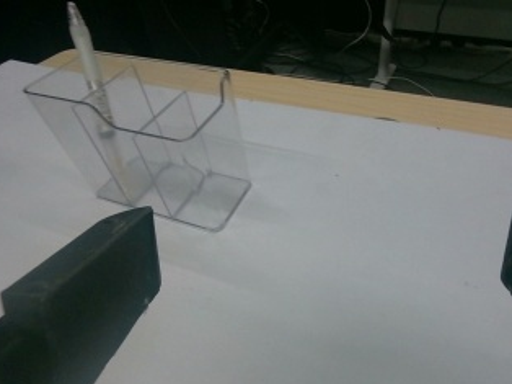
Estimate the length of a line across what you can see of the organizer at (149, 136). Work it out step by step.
Real span ≈ 13.5 cm
Edges: (49, 126), (243, 154)
Apparent span = √((243 - 49)² + (154 - 126)²) = 196 px
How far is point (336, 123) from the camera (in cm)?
35.4
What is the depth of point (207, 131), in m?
0.22
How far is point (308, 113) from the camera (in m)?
0.37
